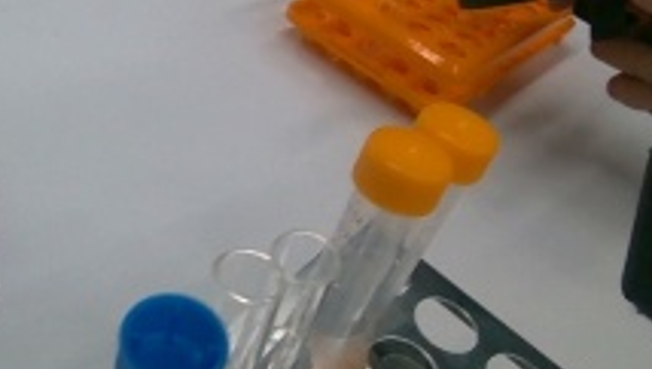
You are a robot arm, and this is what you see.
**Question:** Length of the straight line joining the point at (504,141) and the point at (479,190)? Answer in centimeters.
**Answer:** 5.9

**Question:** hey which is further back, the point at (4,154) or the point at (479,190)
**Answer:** point at (479,190)

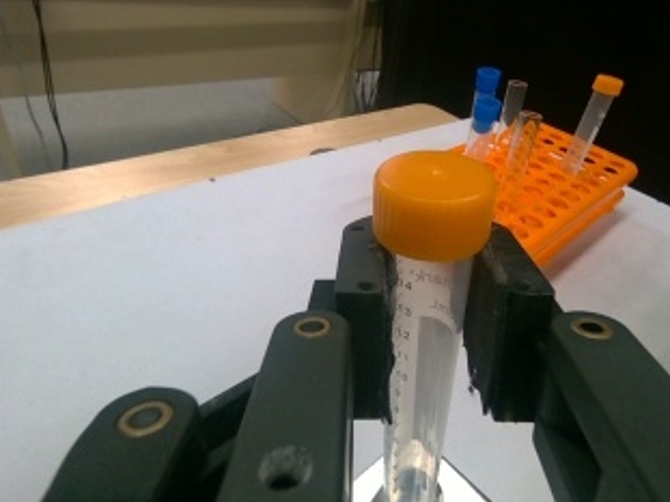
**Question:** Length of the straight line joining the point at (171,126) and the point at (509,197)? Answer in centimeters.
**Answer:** 185.5

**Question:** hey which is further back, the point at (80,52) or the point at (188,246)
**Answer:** point at (80,52)

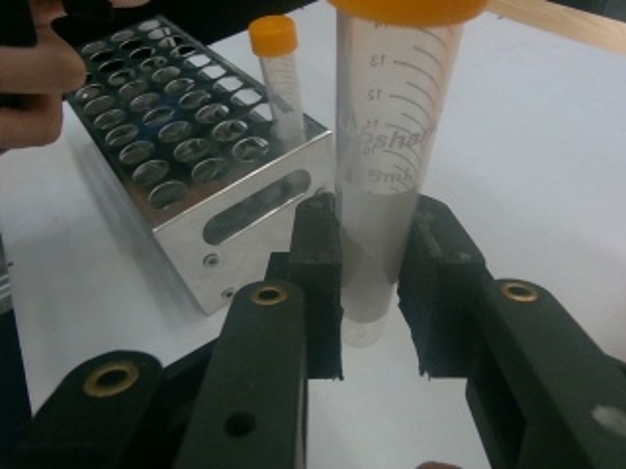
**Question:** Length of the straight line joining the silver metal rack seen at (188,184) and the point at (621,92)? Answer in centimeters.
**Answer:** 33.0

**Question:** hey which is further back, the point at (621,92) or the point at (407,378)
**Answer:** point at (621,92)

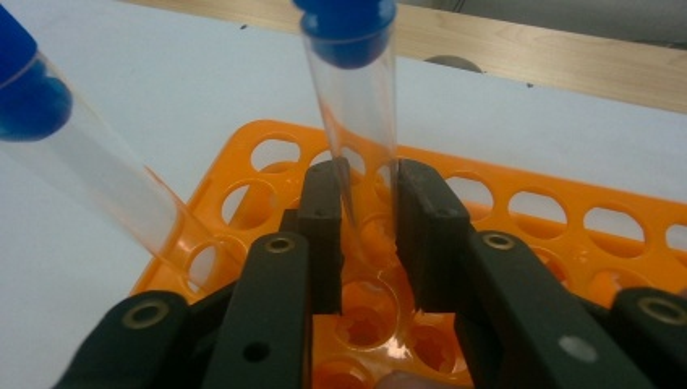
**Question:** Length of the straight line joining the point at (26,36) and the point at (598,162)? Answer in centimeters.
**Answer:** 22.1

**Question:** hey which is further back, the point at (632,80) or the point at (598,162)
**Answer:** point at (632,80)

